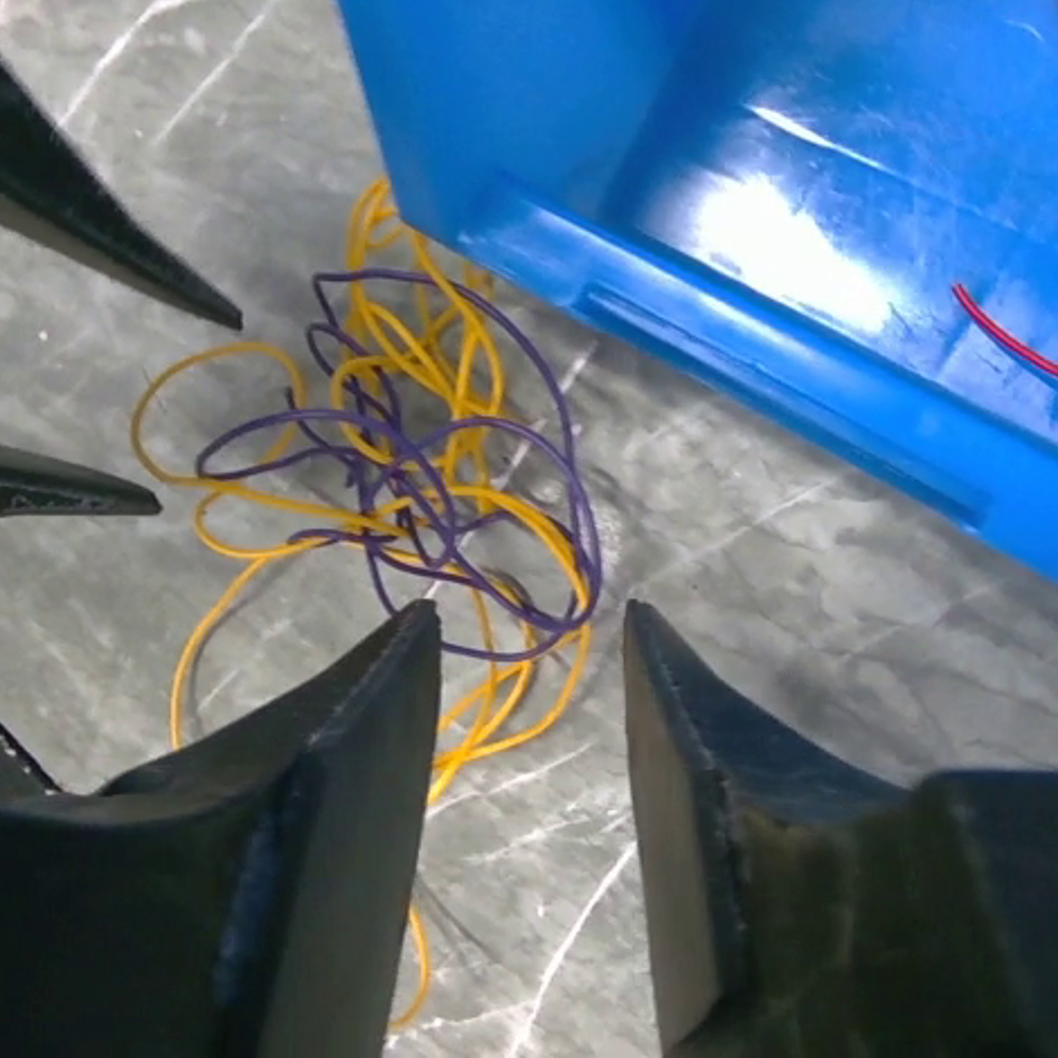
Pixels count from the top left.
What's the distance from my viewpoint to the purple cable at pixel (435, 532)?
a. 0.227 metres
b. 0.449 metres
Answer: a.
